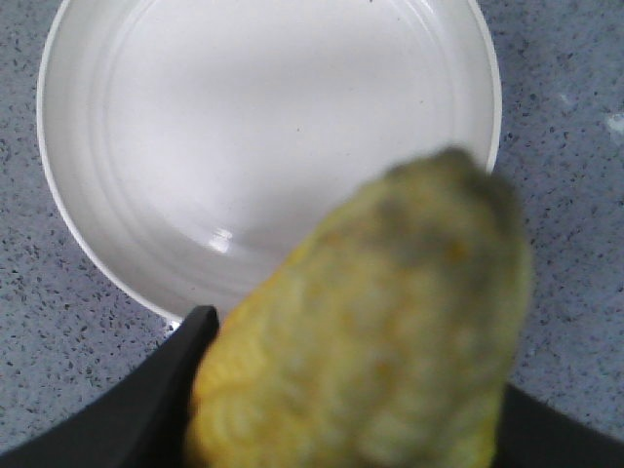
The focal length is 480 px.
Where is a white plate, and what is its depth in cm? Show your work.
Location: (207, 126)
Opposite edges: (43, 159), (493, 159)
Apparent size = 493 - 43 = 450 px
True size ≈ 18.8 cm
Depth = focal length * true size / apparent size = 480 * 18.8 / 450 = 20.1 cm
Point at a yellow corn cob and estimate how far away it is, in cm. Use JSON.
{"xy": [367, 356], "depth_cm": 7.0}
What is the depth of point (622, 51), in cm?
22.2
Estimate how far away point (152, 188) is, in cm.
22.2
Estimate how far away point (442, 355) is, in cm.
6.1
